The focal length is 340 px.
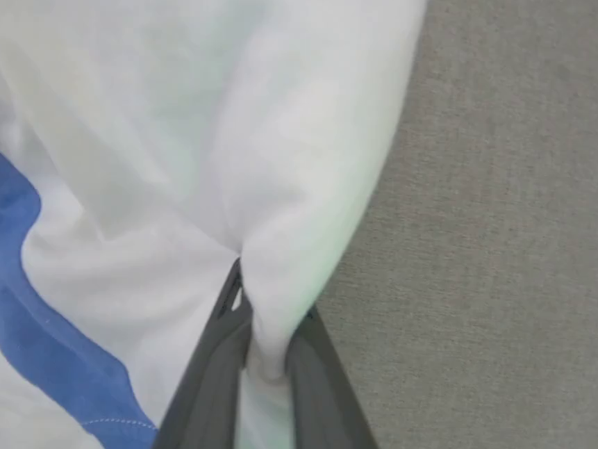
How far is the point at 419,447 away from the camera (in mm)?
171

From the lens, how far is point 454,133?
0.175 metres

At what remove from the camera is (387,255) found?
16.6 cm

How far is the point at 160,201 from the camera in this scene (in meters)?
0.131

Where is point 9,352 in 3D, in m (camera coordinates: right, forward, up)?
(-0.118, 0.127, -0.053)

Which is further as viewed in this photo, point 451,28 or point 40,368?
point 451,28

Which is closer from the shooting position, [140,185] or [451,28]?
[140,185]

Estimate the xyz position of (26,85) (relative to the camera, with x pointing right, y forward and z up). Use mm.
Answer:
(-108, 122, 55)

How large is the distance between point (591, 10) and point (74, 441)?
13.89 inches

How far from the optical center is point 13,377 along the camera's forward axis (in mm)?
133

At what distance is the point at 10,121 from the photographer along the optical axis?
12.6 cm

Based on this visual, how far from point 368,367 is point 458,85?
0.475 ft

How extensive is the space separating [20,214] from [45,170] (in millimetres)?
21

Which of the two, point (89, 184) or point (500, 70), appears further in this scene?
point (500, 70)

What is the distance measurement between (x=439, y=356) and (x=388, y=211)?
0.074 meters

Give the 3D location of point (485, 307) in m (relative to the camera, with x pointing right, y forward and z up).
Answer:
(0.091, 0.177, -0.041)

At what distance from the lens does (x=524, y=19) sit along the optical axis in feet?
0.624

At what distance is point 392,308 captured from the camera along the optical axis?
0.166 metres

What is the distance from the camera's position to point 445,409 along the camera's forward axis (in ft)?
0.570

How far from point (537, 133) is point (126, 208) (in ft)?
0.667

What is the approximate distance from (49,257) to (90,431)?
0.080 m
